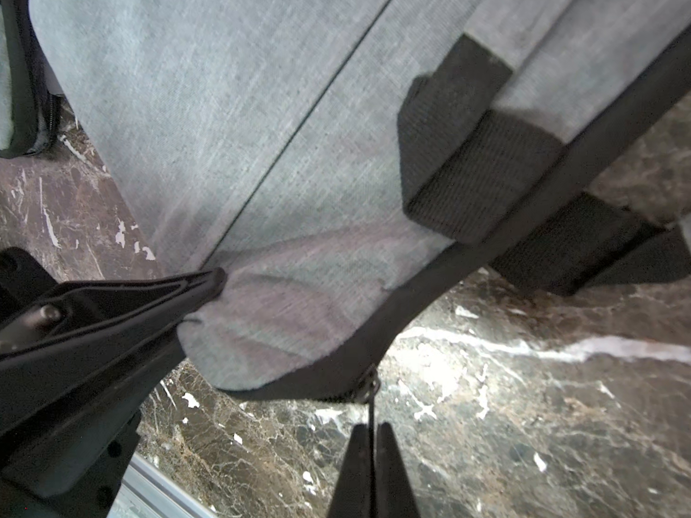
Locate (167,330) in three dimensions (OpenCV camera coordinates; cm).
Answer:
(-6.3, 2.4, 11.7)

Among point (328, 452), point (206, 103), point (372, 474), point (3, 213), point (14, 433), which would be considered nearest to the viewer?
point (372, 474)

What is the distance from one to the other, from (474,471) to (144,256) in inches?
11.03

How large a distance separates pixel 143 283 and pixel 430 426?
15.1 cm

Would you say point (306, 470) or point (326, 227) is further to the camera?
point (306, 470)

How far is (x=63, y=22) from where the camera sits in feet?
0.578

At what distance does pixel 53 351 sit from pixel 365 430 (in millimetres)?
98

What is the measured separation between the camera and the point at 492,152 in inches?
3.42

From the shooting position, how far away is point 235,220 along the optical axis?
0.143 meters

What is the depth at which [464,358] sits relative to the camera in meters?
0.147

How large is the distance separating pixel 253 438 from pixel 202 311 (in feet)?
0.517

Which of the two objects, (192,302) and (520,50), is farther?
(192,302)

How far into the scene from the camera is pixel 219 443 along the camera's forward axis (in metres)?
0.256

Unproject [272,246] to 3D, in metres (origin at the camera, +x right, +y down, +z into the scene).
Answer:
(-0.030, -0.005, 0.132)

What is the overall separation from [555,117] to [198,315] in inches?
5.09

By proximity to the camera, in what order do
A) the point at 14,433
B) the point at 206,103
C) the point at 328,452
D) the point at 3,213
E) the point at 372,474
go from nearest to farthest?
the point at 372,474 → the point at 14,433 → the point at 206,103 → the point at 328,452 → the point at 3,213

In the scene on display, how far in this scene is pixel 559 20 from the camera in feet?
0.259

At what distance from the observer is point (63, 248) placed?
34.4cm

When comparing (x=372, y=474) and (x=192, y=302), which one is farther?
(x=192, y=302)

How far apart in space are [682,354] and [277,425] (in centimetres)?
21.9

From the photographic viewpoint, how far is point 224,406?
0.246 metres

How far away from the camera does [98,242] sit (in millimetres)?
306

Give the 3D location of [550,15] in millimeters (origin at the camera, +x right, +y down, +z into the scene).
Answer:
(55, -60, 79)
